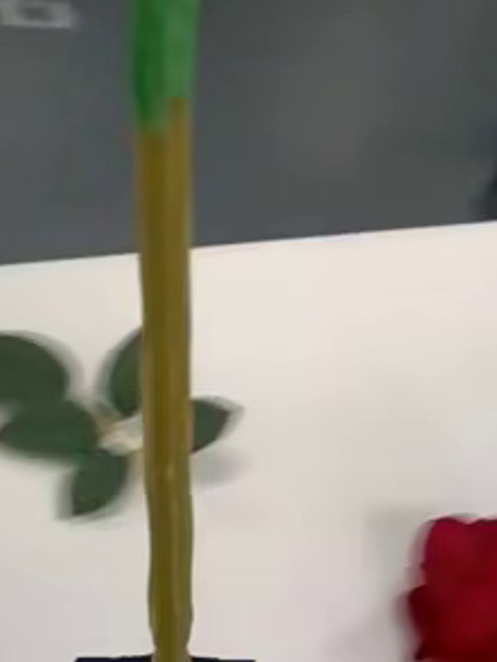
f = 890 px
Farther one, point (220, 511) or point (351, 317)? point (351, 317)
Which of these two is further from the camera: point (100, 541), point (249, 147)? point (249, 147)
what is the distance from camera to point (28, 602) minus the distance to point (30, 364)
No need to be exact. -8 cm
